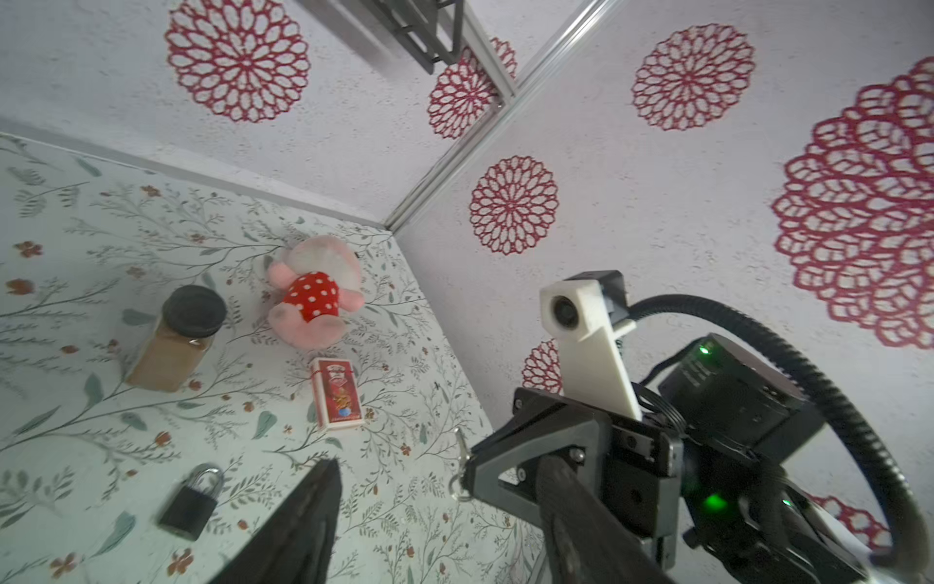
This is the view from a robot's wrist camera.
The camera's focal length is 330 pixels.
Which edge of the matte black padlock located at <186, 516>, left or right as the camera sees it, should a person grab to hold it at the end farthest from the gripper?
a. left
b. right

a

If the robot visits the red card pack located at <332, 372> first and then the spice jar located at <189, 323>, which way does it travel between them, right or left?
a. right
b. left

b

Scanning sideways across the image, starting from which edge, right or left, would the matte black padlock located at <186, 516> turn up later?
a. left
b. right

b

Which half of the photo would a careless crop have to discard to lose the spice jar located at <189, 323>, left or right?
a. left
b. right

a

